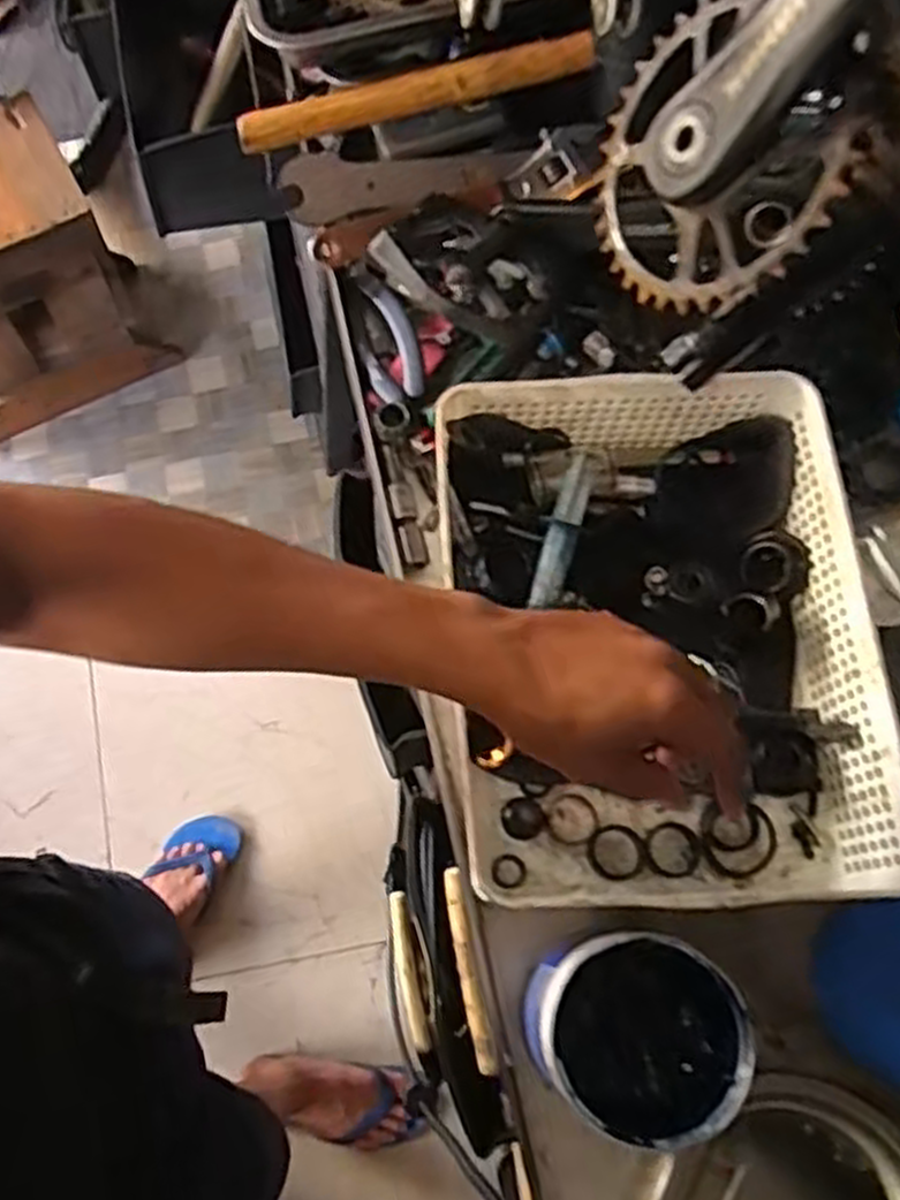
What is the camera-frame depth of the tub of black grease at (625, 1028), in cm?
50.4
